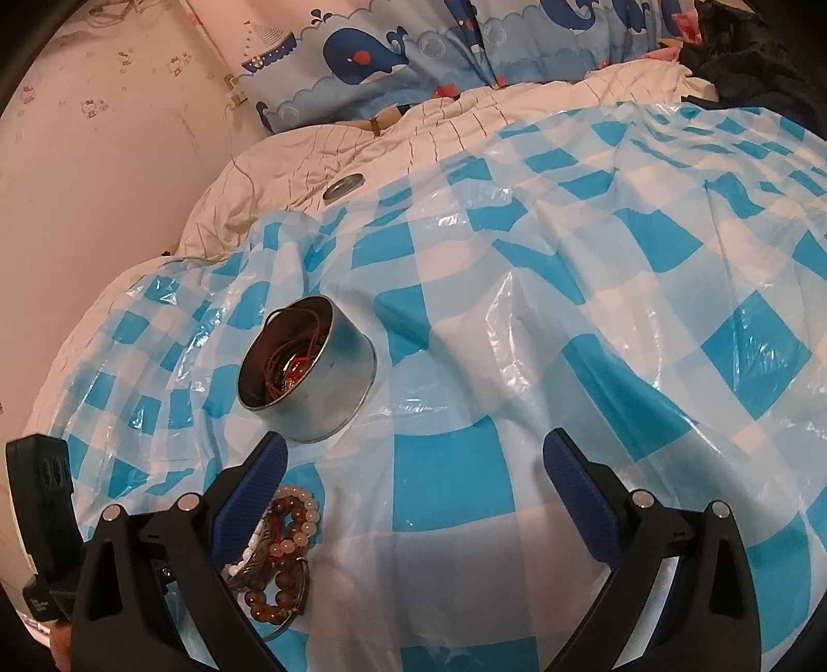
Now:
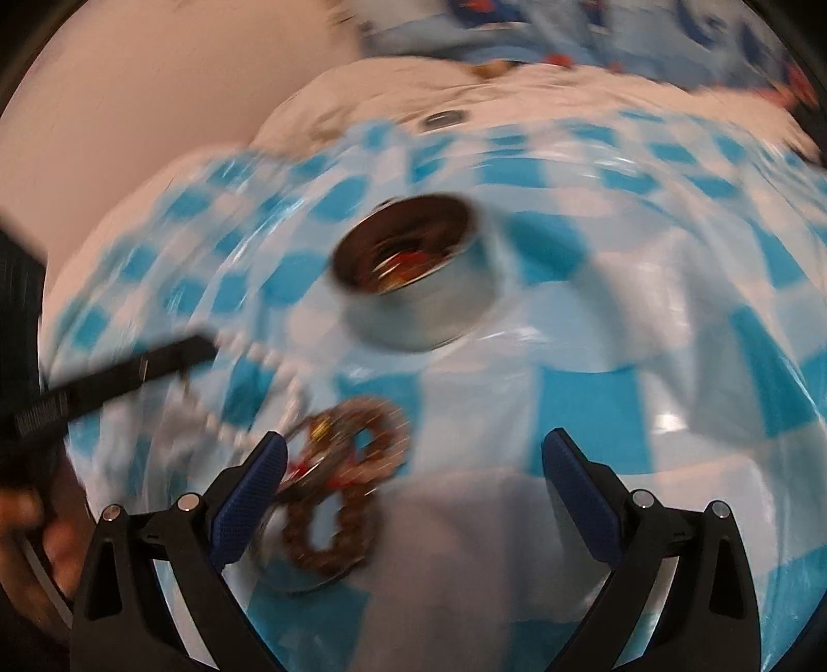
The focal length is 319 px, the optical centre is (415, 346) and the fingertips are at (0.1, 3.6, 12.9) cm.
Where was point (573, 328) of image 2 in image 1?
[434, 392]
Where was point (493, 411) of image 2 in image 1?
[365, 485]
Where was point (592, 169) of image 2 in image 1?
[462, 214]
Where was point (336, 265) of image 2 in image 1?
[243, 380]
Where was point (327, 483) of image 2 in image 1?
[265, 558]
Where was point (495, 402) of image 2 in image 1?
[366, 478]
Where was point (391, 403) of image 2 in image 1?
[300, 489]
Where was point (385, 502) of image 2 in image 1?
[306, 566]
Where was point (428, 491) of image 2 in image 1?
[330, 554]
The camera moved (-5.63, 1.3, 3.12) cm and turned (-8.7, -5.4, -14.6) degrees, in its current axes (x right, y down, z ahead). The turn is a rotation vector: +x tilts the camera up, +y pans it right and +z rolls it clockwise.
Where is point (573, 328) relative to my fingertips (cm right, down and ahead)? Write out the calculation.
Same point in image 1: (434, 392)
Lens distortion: too large to triangulate
Depth ~ 14.6 cm
Right of the camera ~ 8.0 cm
Down from the camera ~ -0.9 cm
Offset = (right, down, depth) - fingertips = (8.0, -0.9, 14.6) - (0.1, 3.6, 12.9) = (7.9, -4.5, 1.7) cm
Is that point where the fingertips would close? no
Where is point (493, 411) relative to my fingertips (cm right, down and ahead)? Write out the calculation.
Same point in image 1: (365, 485)
Lens distortion: too large to triangulate
Depth ~ 12.9 cm
Right of the camera ~ 3.3 cm
Down from the camera ~ 2.7 cm
Offset = (right, down, depth) - fingertips = (3.3, 2.7, 12.9) - (0.1, 3.6, 12.9) = (3.2, -0.9, 0.0) cm
Is that point where the fingertips would close? maybe
